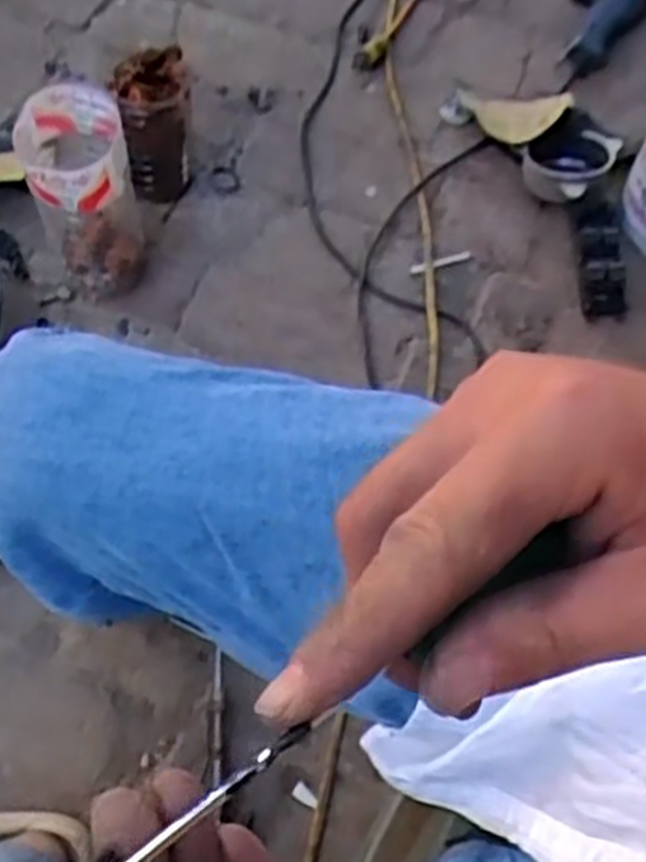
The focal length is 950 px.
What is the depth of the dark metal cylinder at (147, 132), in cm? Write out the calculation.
Endpoints: (139, 50), (172, 201)
Real span ≈ 17.5 cm
Apparent span = √((172 - 139)² + (201 - 50)²) = 155 px
Depth = focal length · real span / apparent span = 950 · 17.5 / 155 = 107.3 cm
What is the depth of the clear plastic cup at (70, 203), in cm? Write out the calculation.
Endpoints: (56, 84), (102, 299)
Real span ≈ 22.9 cm
Apparent span = √((102 - 56)² + (299 - 84)²) = 220 px
Depth = focal length · real span / apparent span = 950 · 22.9 / 220 = 98.9 cm
